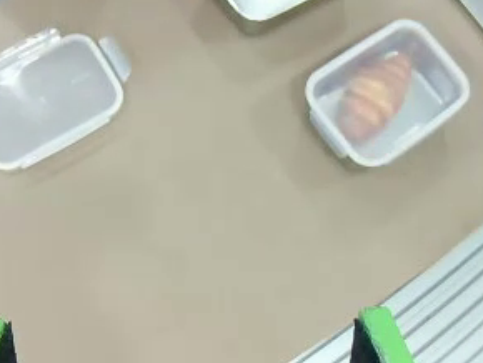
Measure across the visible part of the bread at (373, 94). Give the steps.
Actual size ≈ 7.0 cm
Edges: (353, 77), (396, 114)
Size in the image = √((396 - 353)² + (114 - 77)²) = 57 px
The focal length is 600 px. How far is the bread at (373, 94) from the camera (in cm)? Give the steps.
Depth = focal length · actual size / size in the image = 600 · 7.0 / 57 = 73.7 cm
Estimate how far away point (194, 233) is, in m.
0.69
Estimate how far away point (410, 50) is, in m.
0.74
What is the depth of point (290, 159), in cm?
71.8
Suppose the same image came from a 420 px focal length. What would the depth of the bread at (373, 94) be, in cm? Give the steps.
Depth = focal length · actual size / size in the image = 420 · 7.0 / 57 = 51.6 cm
